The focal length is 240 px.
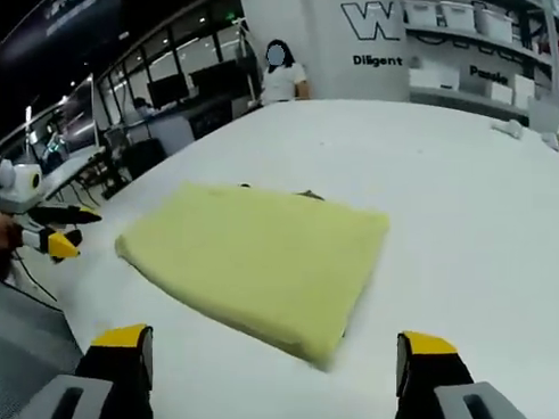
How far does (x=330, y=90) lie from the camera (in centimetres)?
245.0

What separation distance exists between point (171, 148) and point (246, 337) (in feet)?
8.175

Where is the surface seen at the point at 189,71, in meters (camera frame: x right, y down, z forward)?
(-1.551, -2.470, 3.530)

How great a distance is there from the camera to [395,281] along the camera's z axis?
0.212 metres

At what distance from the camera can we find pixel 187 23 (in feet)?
9.683

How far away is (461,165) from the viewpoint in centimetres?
37.5

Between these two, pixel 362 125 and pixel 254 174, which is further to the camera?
pixel 362 125

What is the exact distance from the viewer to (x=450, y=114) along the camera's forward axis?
694 mm

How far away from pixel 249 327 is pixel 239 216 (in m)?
0.177

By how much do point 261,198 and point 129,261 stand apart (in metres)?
0.232

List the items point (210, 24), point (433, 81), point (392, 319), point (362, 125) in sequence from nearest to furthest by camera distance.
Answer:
1. point (392, 319)
2. point (362, 125)
3. point (433, 81)
4. point (210, 24)

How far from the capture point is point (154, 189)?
1.705 feet

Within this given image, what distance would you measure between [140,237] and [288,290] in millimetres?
273

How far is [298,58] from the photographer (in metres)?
2.137

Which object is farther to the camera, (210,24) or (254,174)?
(210,24)

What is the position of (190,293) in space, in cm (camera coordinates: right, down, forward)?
(-9.9, 9.3, 24.4)

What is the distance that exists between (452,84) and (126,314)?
2.463 metres

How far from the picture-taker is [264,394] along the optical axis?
0.146 meters

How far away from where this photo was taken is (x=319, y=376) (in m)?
0.152

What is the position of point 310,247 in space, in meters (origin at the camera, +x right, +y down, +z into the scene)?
(0.035, 0.043, 0.269)

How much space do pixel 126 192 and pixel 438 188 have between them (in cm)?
70.3

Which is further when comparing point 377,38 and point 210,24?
point 210,24

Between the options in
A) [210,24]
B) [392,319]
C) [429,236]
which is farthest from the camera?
[210,24]
